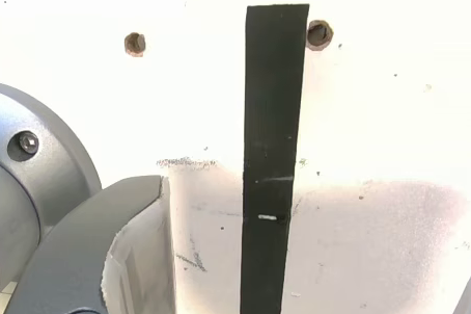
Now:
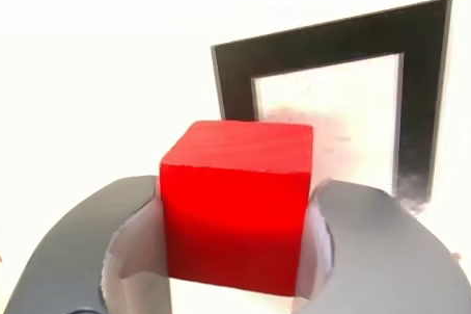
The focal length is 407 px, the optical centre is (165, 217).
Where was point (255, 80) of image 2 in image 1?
out of view
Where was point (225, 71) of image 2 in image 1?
out of view
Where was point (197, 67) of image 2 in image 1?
out of view
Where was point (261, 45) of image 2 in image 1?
out of view
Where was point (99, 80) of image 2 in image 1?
out of view
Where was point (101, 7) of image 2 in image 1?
out of view
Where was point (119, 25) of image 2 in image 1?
out of view
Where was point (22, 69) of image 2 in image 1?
out of view
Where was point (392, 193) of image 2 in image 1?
out of view
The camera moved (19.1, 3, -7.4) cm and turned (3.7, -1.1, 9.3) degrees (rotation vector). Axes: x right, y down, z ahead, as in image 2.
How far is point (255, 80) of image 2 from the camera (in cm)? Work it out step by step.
Same point in image 1: out of view, so can't triangulate
Depth by eye ≈ 18.7 cm
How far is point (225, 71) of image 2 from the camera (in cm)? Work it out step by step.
Same point in image 1: out of view, so can't triangulate
Depth by eye ≈ 18.8 cm
